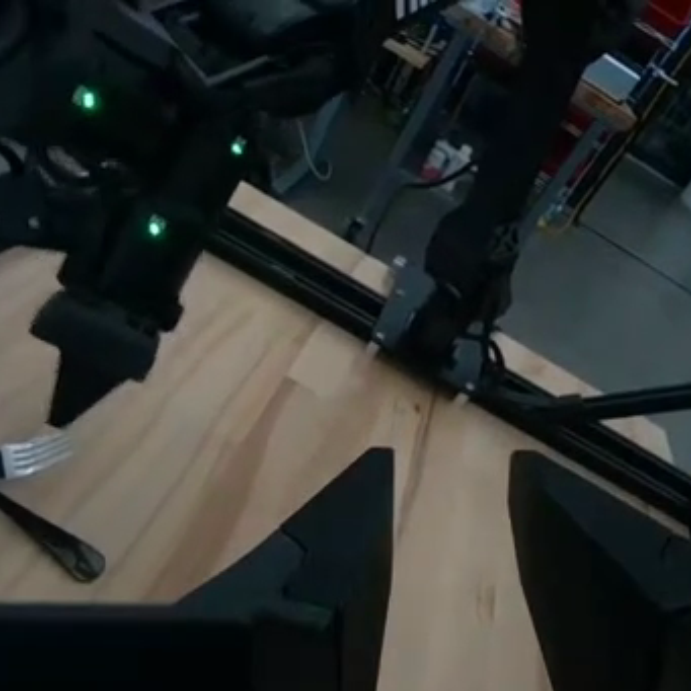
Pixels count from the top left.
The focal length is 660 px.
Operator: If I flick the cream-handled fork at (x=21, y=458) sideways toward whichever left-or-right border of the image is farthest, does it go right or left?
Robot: Right
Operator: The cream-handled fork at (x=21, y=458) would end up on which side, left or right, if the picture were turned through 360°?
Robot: Left
